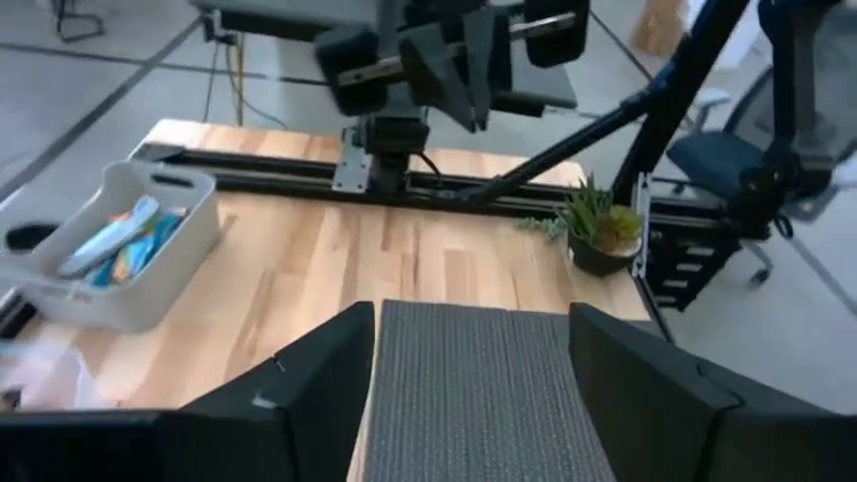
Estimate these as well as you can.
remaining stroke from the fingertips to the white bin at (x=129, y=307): 28.4 centimeters
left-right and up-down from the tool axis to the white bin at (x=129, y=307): 31.4 centimeters left, then 14.9 centimeters down
